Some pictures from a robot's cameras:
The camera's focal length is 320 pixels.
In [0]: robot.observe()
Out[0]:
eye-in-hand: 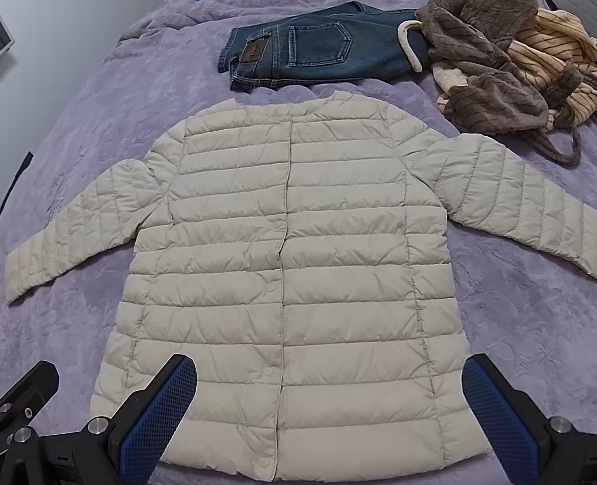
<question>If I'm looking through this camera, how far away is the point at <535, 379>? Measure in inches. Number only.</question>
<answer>9.9</answer>
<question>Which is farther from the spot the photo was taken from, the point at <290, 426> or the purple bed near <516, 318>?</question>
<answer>purple bed near <516, 318></answer>
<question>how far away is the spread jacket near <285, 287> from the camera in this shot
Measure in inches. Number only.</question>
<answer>12.9</answer>
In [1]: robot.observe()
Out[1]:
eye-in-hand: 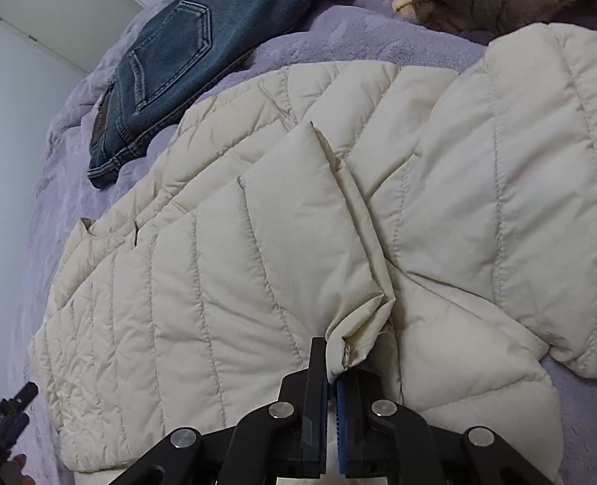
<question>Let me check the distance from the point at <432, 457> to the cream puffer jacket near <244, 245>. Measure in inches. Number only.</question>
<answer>4.4</answer>
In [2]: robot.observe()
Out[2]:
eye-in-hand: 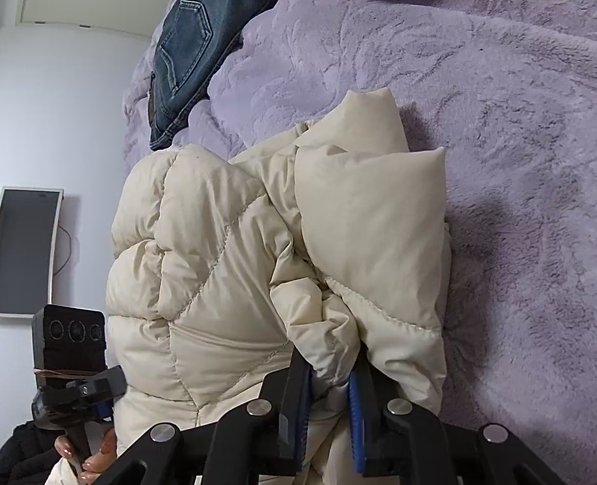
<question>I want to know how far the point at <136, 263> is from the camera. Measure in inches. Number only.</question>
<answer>5.1</answer>
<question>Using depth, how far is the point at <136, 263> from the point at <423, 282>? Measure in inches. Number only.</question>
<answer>4.6</answer>
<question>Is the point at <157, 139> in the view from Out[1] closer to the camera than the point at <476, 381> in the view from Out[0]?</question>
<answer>no</answer>
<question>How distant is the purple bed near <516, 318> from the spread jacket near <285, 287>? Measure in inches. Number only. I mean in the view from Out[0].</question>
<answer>10.6</answer>
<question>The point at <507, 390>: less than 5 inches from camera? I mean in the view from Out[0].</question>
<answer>yes</answer>
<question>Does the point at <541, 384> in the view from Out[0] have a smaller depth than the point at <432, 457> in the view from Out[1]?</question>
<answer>no</answer>
